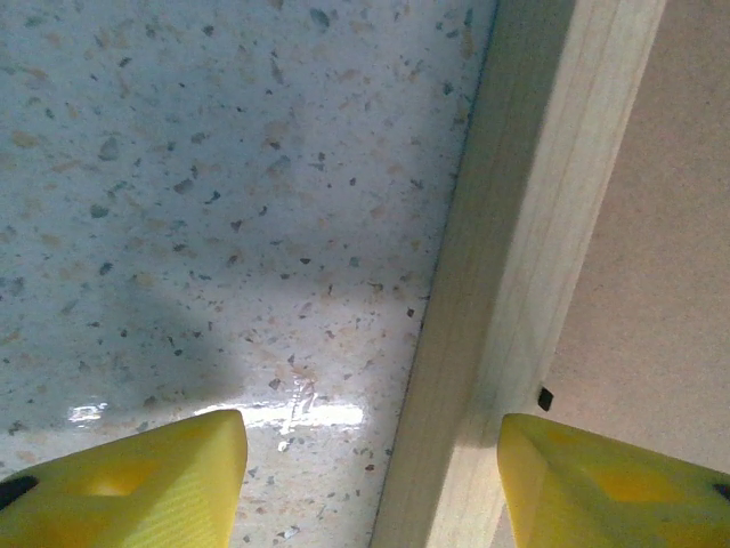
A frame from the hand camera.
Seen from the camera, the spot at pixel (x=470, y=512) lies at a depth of 101 mm.
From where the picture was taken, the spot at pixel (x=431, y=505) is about 99 mm away.
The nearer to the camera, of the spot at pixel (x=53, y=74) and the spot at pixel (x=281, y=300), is the spot at pixel (x=53, y=74).
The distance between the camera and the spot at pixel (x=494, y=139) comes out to 89 mm.
